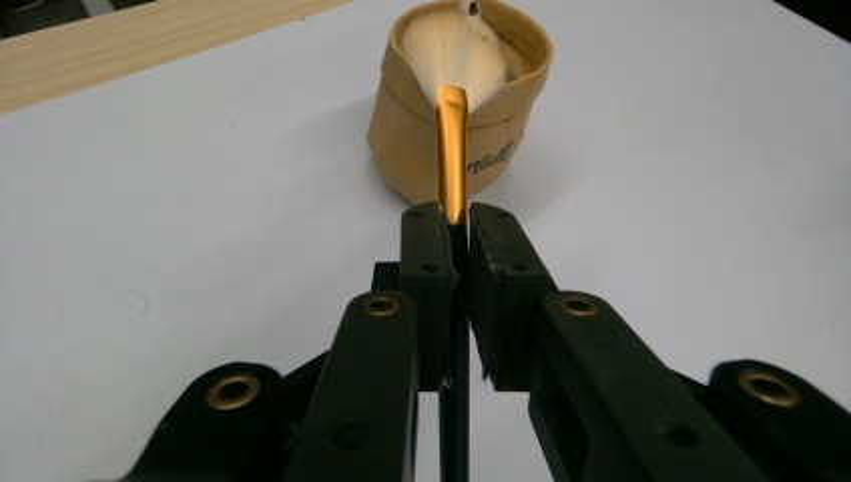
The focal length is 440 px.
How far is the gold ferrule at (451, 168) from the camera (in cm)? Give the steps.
Physical size ≈ 3.3 cm
Endpoints: (451, 85), (451, 223)
Size in pixels = 223 - 85 = 138 px
Depth = focal length * physical size / size in pixels = 440 * 3.3 / 138 = 10.5 cm
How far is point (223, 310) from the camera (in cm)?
19.5
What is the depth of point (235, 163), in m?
0.239
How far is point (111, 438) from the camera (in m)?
0.164
